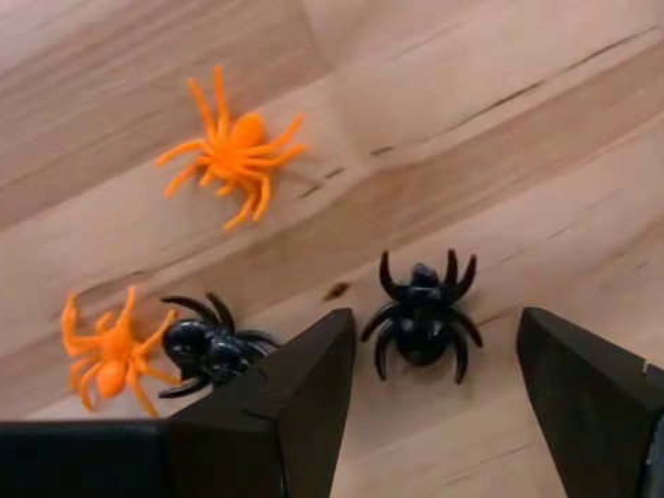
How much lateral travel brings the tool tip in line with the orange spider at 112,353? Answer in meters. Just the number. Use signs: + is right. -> -0.079
